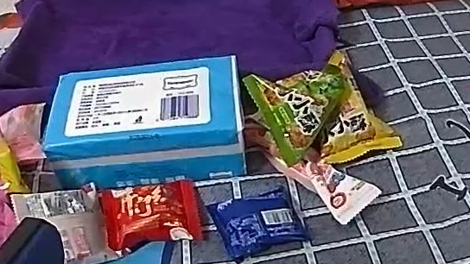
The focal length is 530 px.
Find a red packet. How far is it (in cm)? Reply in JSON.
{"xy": [149, 211], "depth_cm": 36.4}
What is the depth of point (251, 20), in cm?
58.9
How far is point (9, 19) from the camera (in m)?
0.63
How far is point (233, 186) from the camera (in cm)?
40.4
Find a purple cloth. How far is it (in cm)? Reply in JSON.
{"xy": [175, 22], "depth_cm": 59.4}
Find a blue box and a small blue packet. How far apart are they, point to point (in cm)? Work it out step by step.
Blue box: at (145, 121), depth ≈ 38.7 cm
Small blue packet: at (262, 220), depth ≈ 36.6 cm
Offset in the image plane ≈ 11.2 cm
Depth offset = 38.7 - 36.6 = 2.1 cm
Straight-line distance = √(offset in the image plane² + depth offset²) = √(11.2² + 2.1²) = 11.4 cm
